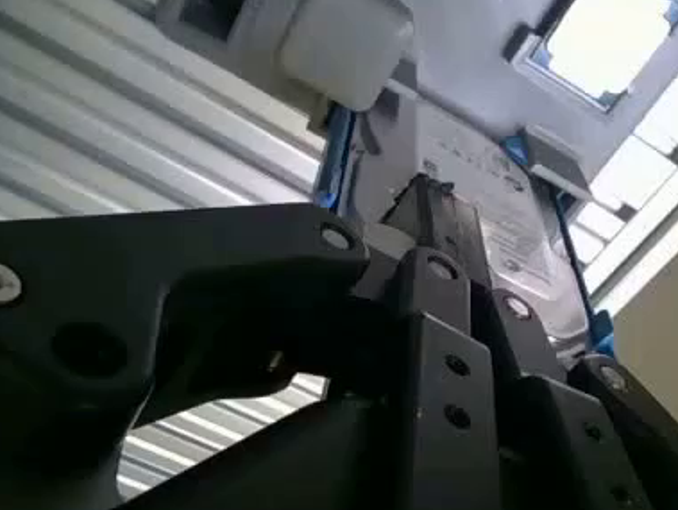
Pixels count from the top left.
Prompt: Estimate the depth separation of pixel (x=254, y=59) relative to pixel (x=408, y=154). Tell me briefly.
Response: The depth of pixel (x=254, y=59) exceeds that of pixel (x=408, y=154) by 6.4 cm.

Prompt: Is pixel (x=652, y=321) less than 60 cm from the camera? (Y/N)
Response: N

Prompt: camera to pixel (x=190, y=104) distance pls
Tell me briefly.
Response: Pixel (x=190, y=104) has a depth from the camera of 34.2 cm.

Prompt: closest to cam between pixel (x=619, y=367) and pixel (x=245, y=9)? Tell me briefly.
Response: In the comparison between pixel (x=619, y=367) and pixel (x=245, y=9), the closer to the camera is pixel (x=619, y=367).

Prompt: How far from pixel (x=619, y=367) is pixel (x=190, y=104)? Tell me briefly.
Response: The direct distance between pixel (x=190, y=104) and pixel (x=619, y=367) works out to 26.7 cm.

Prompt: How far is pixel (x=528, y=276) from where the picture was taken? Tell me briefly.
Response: Along the camera's viewing axis, pixel (x=528, y=276) is 23.6 cm out.

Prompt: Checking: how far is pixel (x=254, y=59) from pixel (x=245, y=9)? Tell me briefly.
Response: As the crow flies, pixel (x=254, y=59) to pixel (x=245, y=9) is 4.9 cm.

